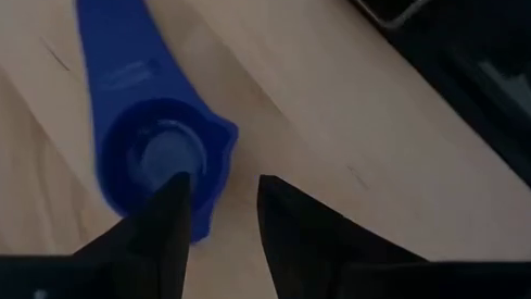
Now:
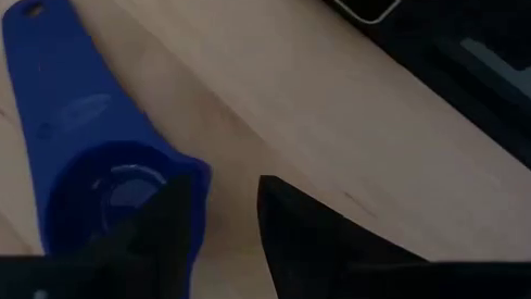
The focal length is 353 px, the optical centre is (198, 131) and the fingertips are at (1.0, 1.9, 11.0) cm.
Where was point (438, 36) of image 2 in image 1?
[447, 45]
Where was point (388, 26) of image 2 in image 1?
[403, 30]
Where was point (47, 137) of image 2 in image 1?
[109, 92]
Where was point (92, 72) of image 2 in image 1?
[149, 40]
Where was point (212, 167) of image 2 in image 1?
[239, 128]
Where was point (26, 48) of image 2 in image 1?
[96, 15]
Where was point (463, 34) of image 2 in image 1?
[471, 48]
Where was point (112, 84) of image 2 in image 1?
[162, 51]
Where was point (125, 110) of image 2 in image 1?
[171, 74]
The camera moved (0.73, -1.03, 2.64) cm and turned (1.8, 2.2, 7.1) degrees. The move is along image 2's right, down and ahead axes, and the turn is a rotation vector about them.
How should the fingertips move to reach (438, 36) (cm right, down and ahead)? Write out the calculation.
Match in image 1: (447, 45)
Lens distortion: small
Without the rotation = (447, 45) rotated by (-1.8, -2.2, -7.1) degrees = (414, 30)
Disparity in x = 414 - 438 = -24 px
Pixels from centre = 414 - 198 = 216 px
Depth = (focal length * move right - pixels from centre * move ahead) / disparity = (353 * 0.73 - 216 * 2.64) / (-24) = (257.69 - 570.24) / (-24) = -312.55 / (-24) = 13.0 cm
Right of the camera ~ 9.0 cm
Down from the camera ~ -3.5 cm
Offset = (right, down, depth) - fingertips = (9.0, -3.5, 13.0) - (1.0, 1.9, 11.0) = (8.0, -5.4, 2.0) cm
Between the fingers? no
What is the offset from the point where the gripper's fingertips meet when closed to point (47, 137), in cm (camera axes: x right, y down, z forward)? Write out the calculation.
Match in image 1: (109, 92)
Lens distortion: small
Without the rotation = (109, 92) rotated by (-1.8, -2.2, -7.1) degrees = (91, 115)
Disparity in x = 91 - 47 = 44 px
Pixels from centre = 91 - 198 = -107 px
Depth = (focal length * move right - pixels from centre * move ahead) / disparity = (353 * 0.73 - (-107) * 2.64) / 44 = (257.69 - (-282.48)) / 44 = 540.17 / 44 = 12.3 cm
Right of the camera = (x - centre x) * depth / focal length = (47 - 198) * 12.3 / 353 = -5.3 cm
Down from the camera = (y - centre y) * depth / focal length = (137 - 131) * 12.3 / 353 = 0.2 cm
Offset = (right, down, depth) - fingertips = (-5.3, 0.2, 12.3) - (1.0, 1.9, 11.0) = (-6.3, -1.7, 1.3) cm
Between the fingers? no
